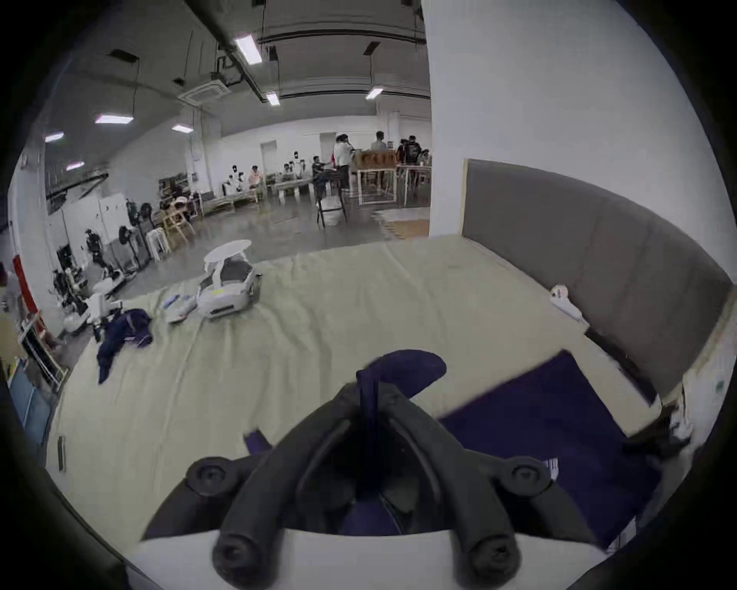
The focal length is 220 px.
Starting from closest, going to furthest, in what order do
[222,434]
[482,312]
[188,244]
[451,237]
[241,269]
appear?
[222,434], [482,312], [241,269], [451,237], [188,244]

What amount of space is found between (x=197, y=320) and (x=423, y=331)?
25.03 inches

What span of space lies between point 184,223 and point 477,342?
5286 millimetres

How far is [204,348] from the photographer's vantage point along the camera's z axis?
1.394 ft

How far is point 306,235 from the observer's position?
2.68m

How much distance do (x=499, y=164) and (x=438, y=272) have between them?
0.51 metres

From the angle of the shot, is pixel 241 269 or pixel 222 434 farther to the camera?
pixel 241 269

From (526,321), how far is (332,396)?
0.49 metres

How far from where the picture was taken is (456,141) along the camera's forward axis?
2.969 feet

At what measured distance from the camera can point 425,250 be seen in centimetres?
82.8

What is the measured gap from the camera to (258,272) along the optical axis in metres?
0.74

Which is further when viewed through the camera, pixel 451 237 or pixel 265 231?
pixel 265 231

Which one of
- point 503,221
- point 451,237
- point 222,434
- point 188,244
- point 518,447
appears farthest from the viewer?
point 188,244

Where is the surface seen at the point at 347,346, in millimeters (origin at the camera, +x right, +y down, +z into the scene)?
(-43, 103, 435)

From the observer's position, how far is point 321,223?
3.00 metres

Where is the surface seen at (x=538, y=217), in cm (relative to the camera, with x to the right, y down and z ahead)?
(55.5, -25.7, 54.5)

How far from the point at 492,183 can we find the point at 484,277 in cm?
40.8

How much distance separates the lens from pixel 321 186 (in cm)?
252.4

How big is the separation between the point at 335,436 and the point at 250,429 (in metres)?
0.32

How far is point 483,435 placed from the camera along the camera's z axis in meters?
0.25

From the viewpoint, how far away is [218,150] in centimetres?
426.7

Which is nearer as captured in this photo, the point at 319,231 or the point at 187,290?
the point at 187,290

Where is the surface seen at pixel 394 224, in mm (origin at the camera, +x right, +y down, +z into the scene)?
(327, -904, 2672)
